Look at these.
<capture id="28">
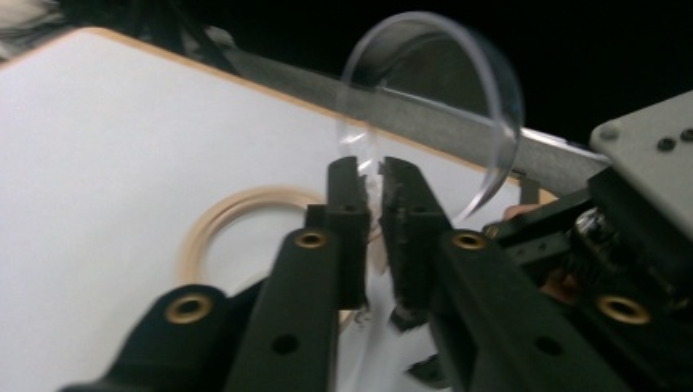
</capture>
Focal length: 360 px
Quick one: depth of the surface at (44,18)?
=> around 62.6 inches
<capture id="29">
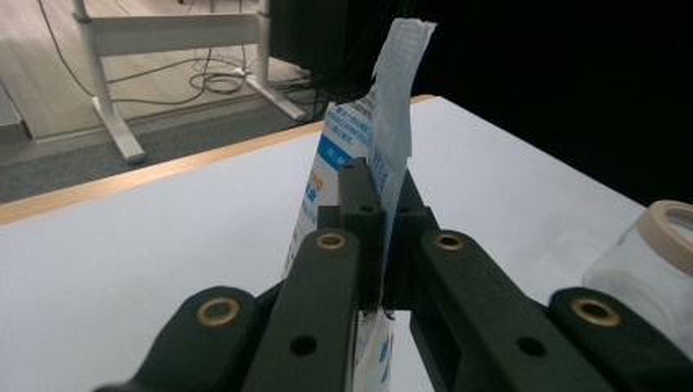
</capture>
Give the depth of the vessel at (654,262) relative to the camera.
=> around 10.4 inches
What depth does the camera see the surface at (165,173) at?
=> around 14.4 inches
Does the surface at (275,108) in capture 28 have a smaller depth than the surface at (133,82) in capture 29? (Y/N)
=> Y
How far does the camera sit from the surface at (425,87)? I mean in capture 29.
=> around 63.1 inches
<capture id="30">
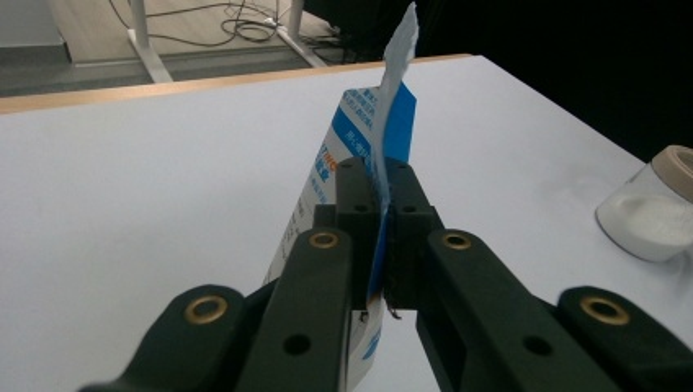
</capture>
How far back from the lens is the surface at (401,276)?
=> around 3.3 inches
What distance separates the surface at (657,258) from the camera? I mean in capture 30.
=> around 13.9 inches
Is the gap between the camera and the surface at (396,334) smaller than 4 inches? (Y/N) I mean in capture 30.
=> N
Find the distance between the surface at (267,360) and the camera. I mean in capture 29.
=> around 1.9 inches
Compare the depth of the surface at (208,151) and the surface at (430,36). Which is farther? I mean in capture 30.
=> the surface at (430,36)
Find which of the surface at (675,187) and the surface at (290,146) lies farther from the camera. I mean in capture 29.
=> the surface at (675,187)
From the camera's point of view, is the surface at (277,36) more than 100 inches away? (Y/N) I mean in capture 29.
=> N
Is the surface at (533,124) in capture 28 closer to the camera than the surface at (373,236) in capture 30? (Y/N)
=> N
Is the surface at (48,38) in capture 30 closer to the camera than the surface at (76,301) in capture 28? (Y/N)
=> N
